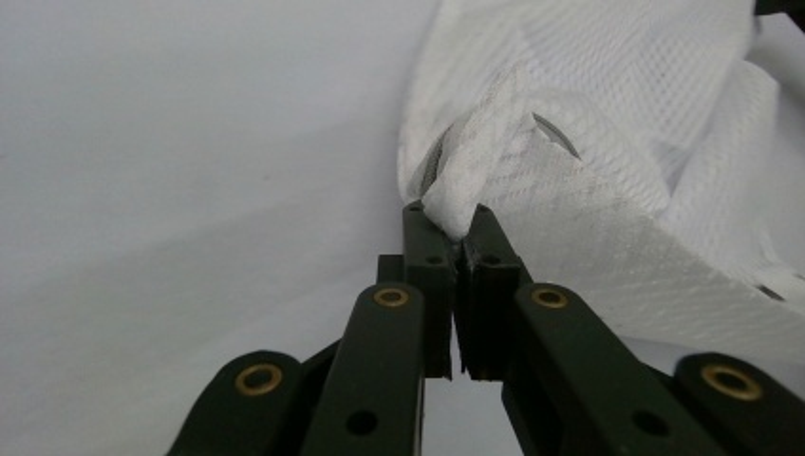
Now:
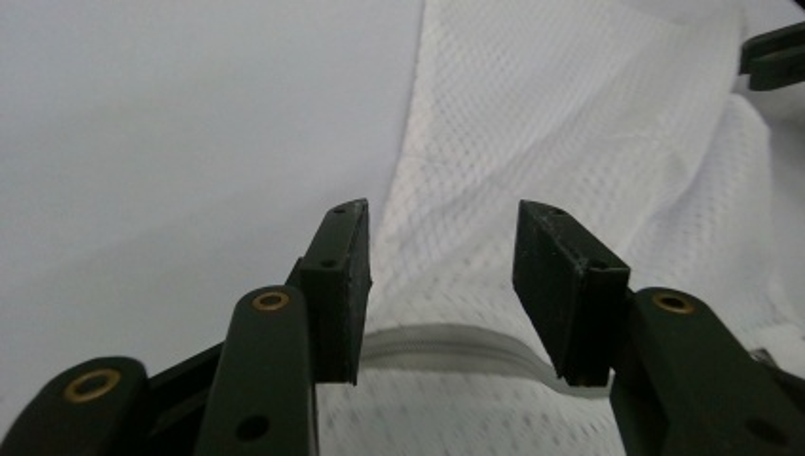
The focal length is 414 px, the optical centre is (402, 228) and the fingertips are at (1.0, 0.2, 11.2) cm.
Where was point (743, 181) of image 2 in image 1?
[753, 121]
